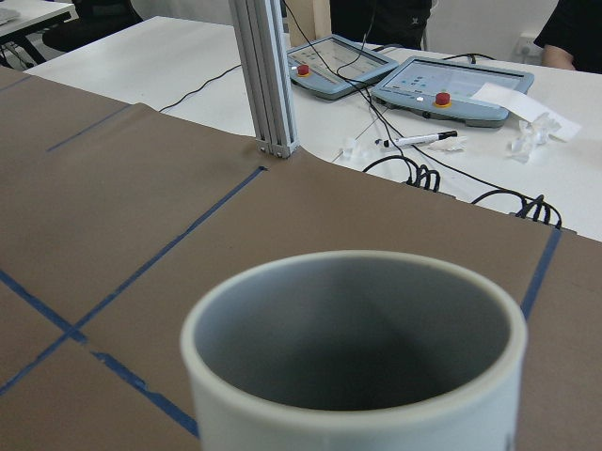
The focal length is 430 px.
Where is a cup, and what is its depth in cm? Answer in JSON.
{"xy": [340, 349], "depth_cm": 15.0}
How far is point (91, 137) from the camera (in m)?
0.812
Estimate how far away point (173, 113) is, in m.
1.074
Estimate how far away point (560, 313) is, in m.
0.427
